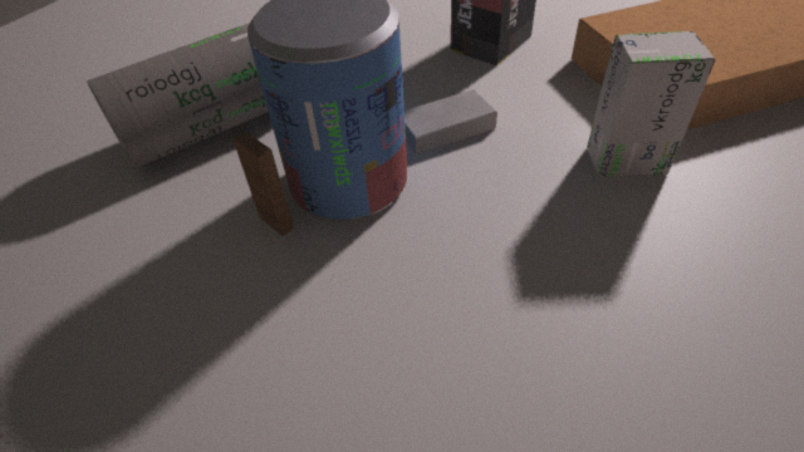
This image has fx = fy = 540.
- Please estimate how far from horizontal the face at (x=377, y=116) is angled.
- 90 degrees.
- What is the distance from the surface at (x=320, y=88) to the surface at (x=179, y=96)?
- 5.2in.
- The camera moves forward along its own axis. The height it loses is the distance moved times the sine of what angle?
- 47 degrees.
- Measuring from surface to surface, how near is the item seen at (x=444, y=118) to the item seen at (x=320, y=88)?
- 0.5in.
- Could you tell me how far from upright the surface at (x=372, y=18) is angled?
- 90 degrees.
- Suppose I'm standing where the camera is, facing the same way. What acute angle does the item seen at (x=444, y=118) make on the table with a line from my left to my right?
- 25 degrees.
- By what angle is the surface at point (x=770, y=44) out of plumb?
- 90 degrees.
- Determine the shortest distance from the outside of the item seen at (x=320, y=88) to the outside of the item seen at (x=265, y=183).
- 0.5in.
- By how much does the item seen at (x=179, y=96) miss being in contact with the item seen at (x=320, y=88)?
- 1.8in.
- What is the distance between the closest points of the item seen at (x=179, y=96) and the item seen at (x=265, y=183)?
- 2.9in.
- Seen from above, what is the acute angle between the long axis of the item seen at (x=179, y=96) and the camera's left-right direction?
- 37 degrees.
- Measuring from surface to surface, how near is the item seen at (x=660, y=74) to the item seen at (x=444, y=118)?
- 2.4in.
